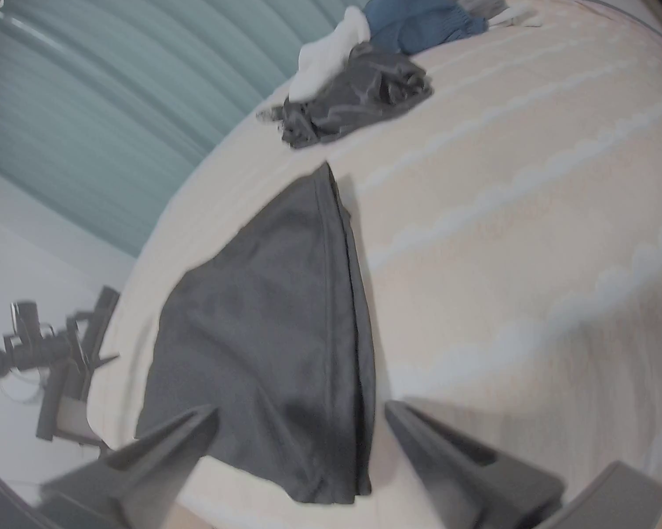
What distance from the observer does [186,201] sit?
2.546ft

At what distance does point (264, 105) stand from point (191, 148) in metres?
0.94

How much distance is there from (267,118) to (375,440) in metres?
0.41

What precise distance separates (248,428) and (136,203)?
232.9 centimetres

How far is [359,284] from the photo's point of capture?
5.42 inches

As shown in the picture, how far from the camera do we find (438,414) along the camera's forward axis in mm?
83

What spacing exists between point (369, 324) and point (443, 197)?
9.6 centimetres

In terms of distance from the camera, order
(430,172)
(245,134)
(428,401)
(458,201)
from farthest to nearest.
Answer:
(245,134), (430,172), (458,201), (428,401)

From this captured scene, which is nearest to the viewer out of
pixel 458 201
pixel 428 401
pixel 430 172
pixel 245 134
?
pixel 428 401

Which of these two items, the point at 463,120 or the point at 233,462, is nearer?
the point at 233,462

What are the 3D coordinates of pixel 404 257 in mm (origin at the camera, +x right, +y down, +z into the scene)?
(44, -5, 137)

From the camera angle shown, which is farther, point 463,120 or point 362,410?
point 463,120

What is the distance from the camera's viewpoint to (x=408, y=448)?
7.0 cm

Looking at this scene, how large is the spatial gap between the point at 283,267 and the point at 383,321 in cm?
9.2

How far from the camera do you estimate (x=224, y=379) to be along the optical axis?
0.15m

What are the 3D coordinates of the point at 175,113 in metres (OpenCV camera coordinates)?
(-0.994, -1.064, 1.175)

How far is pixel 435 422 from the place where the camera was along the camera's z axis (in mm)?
71

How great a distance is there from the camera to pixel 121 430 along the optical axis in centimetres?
23.9

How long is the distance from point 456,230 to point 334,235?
0.08 meters

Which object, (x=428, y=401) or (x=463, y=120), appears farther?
(x=463, y=120)

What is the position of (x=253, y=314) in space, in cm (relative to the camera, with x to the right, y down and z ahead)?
(-5.9, 3.8, 16.5)

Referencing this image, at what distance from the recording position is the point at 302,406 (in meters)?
0.11

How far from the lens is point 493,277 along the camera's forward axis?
0.10m
